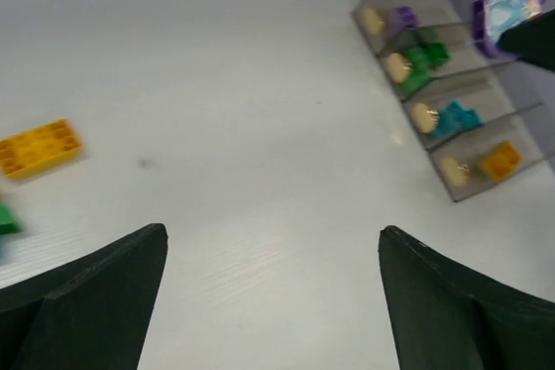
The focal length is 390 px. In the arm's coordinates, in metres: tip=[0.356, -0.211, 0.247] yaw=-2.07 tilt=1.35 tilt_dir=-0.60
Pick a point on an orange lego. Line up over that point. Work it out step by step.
Orange lego: pixel (38, 150)
Where the gripper would land: (173, 311)
Offset right in the picture ≈ -0.130 m
Offset up in the picture ≈ 0.118 m
Picture right, in the arm's axes = (cos(yaw), sin(yaw)) = (cos(-2.07), sin(-2.07)) = (-0.479, -0.878)
Picture up, in the arm's axes = (-sin(yaw), cos(yaw)) = (0.878, -0.479)
Move = offset right × picture right + offset up × picture up = -0.130 × (-0.479, -0.878) + 0.118 × (0.878, -0.479) = (0.166, 0.058) m
Target = tip + move = (0.356, -0.211) + (0.166, 0.058) = (0.522, -0.153) m
Length of the move = √(0.166² + 0.058²) = 0.176 m
Lined up to begin with (within 0.02 m)? 0.176 ≥ 0.02, so no
